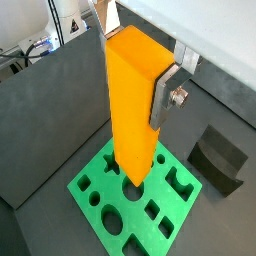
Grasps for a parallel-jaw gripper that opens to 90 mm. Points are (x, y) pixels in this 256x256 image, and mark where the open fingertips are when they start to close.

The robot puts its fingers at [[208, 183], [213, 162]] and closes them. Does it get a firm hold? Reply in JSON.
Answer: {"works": true}

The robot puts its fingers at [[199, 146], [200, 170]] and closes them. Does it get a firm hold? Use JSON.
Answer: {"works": true}

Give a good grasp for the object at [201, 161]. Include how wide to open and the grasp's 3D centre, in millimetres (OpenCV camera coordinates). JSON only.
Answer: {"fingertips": [[227, 169], [232, 200]], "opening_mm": 59, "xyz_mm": [257, 101, 381]}

